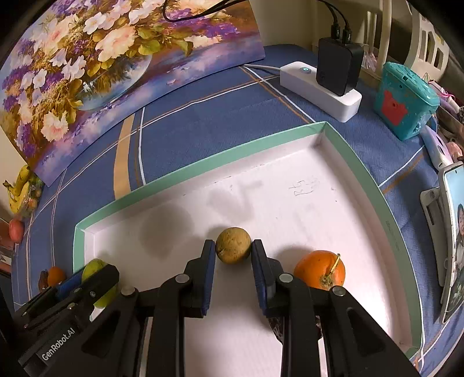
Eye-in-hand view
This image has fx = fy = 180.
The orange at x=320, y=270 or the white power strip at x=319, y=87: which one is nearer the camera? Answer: the orange
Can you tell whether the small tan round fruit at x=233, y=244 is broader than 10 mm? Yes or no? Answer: yes
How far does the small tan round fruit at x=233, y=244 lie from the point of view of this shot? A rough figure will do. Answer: approx. 11 cm
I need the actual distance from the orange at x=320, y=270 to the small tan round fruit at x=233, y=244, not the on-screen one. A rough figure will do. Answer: approx. 6 cm
